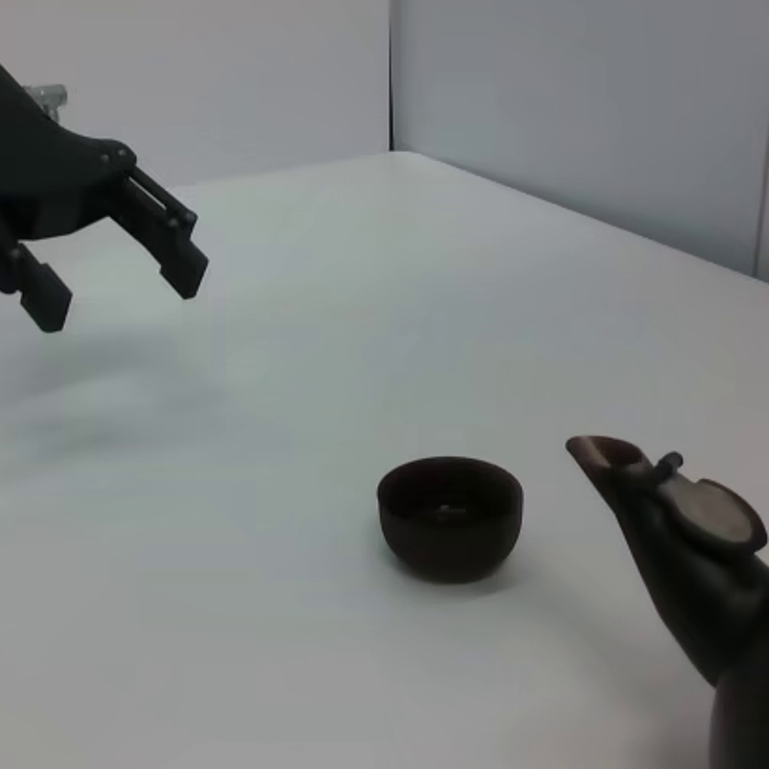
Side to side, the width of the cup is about 0.05m.
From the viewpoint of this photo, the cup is 0.41m away.
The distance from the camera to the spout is 0.30m.
